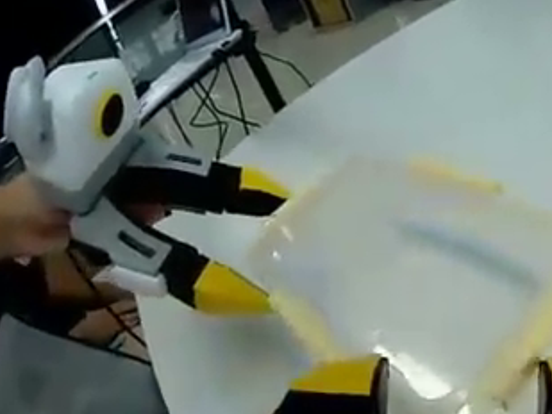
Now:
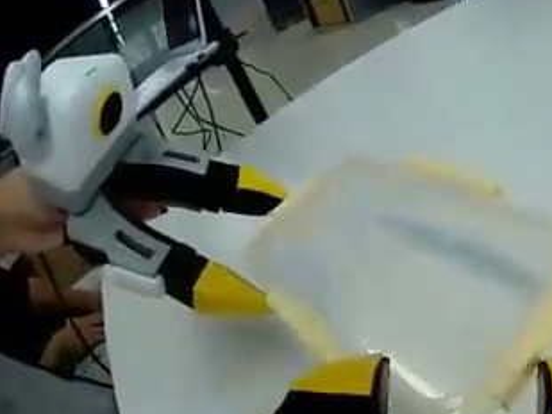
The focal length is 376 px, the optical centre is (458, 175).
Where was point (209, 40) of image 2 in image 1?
[233, 28]
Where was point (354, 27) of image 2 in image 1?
[356, 25]
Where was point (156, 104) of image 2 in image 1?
[181, 91]
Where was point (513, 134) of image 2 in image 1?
[537, 99]
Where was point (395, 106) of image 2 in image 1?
[422, 82]
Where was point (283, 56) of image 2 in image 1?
[285, 56]
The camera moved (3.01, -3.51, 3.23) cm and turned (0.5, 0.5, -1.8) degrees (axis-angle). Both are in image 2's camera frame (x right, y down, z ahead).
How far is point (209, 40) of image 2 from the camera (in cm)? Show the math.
Match in image 1: (233, 28)
Lens distortion: too large to triangulate
Estimated depth ≈ 51.4 cm
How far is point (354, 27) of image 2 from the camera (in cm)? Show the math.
Match in image 1: (356, 25)
Lens distortion: too large to triangulate
Estimated depth ≈ 390.1 cm
